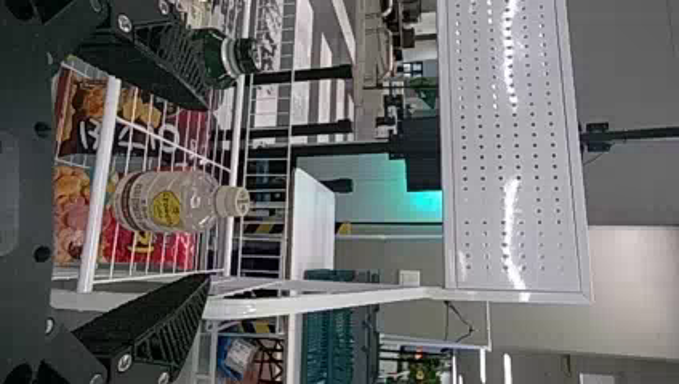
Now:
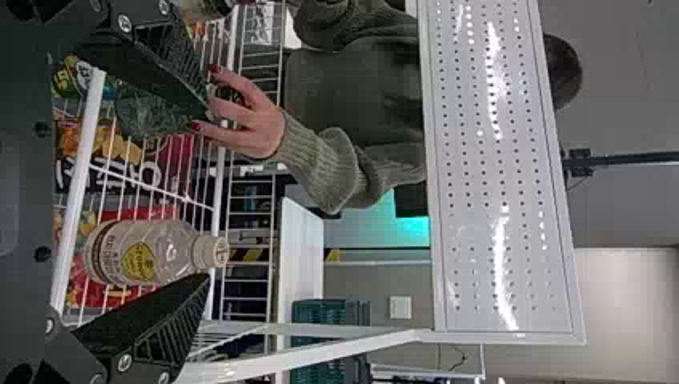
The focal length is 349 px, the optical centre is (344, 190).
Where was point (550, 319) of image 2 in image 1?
[558, 278]
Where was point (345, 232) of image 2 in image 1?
[356, 206]
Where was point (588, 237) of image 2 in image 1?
[599, 214]
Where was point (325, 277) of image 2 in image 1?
[336, 250]
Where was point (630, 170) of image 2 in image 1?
[650, 147]
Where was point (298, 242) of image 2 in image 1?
[310, 213]
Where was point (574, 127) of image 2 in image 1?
[593, 102]
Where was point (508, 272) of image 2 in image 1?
[519, 234]
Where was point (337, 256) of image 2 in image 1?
[348, 230]
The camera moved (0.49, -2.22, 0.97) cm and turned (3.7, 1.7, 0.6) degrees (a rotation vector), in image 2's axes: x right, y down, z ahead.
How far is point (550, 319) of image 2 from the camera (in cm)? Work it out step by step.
Same point in image 1: (558, 278)
Lens distortion: small
Corrected for the turn = (558, 278) rotated by (-3.7, -1.7, -0.6) degrees = (549, 298)
Shift in y = 298 − 319 = -21 px
Pixels from centre = 298 − 190 = 108 px
Depth = (focal length × move down − pixels from centre × move ahead) / shift = (349 × (-2.22) − 108 × 0.97) / (-21) = (-774.78 − 104.76) / (-21) = -879.54 / (-21) = 41.9 cm
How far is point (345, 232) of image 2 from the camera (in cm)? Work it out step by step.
Same point in image 1: (356, 206)
Lens distortion: small
Corrected for the turn = (356, 206) rotated by (-3.7, -1.7, -0.6) degrees = (346, 229)
Shift in y = 229 − 232 = -3 px, too small to triangulate
Depth by eye ≈ 220.5 cm
